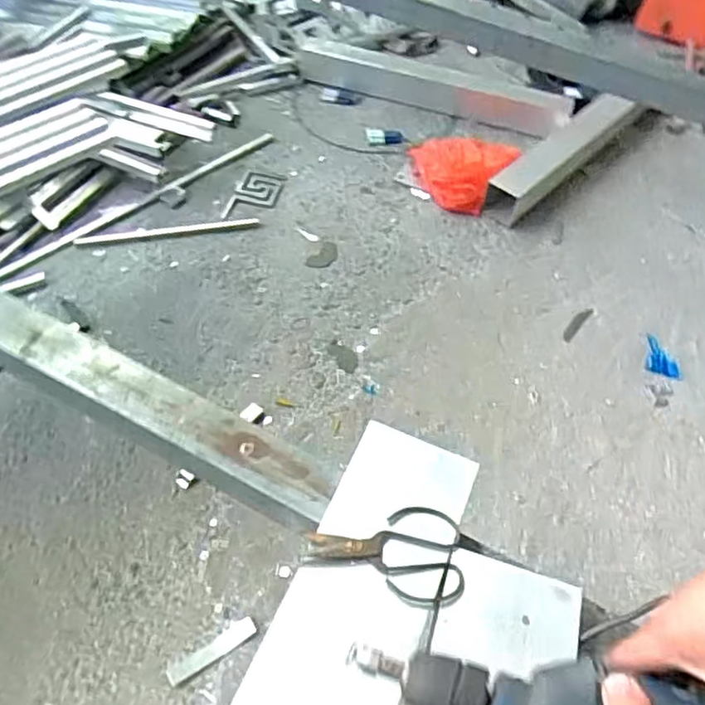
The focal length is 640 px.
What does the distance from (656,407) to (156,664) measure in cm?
119.2

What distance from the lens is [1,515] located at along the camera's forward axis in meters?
1.224

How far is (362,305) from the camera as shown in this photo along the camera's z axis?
5.328 feet

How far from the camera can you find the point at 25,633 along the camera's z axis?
3.638 ft

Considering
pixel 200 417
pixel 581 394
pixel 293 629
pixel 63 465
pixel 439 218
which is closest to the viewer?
pixel 293 629

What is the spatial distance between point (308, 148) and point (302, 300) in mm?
633

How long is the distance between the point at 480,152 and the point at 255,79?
808 millimetres

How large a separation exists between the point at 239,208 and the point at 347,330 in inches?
20.58

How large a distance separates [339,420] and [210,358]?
0.351 m

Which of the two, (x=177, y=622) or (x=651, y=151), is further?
(x=651, y=151)

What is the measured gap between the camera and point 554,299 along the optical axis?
166.1 cm

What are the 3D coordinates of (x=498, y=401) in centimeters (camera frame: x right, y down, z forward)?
(33.3, 11.3, 146.2)

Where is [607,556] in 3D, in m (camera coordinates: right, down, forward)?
(0.501, 0.402, 1.256)

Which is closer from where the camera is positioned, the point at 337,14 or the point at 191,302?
the point at 191,302

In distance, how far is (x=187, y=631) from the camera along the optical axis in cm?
112.8

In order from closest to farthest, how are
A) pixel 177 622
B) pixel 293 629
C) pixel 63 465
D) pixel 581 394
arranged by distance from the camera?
1. pixel 293 629
2. pixel 177 622
3. pixel 63 465
4. pixel 581 394

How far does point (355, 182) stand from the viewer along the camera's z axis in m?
1.921

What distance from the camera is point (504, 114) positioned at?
2104 mm

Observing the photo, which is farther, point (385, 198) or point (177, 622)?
point (385, 198)

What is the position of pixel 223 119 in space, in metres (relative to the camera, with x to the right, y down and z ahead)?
(-0.408, -0.739, 2.023)

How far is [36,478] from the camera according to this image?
127.2 cm

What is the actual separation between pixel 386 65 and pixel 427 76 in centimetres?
15.7

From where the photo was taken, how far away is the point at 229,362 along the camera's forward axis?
1.483 meters
